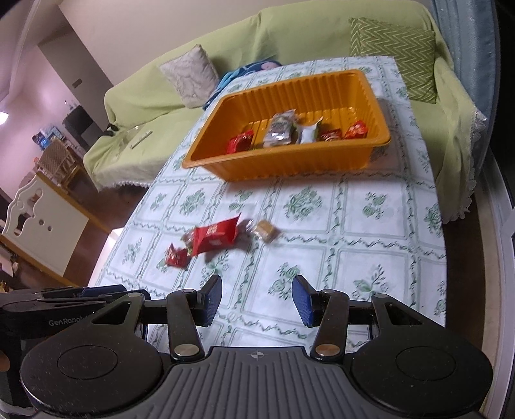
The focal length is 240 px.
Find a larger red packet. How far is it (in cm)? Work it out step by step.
Location: (220, 234)
Endpoints: (212, 224), (219, 248)
Span in pixels = √((219 − 212)² + (248 − 224)²) = 25 px
Physical span ≈ 3.1 cm
Depth = focal length × physical span / span in pixels = 240 × 3.1 / 25 = 29.8 cm
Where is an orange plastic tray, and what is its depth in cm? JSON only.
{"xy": [340, 96], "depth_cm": 36.2}
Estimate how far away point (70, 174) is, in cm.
246.5
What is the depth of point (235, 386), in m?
0.044
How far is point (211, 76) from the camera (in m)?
1.261
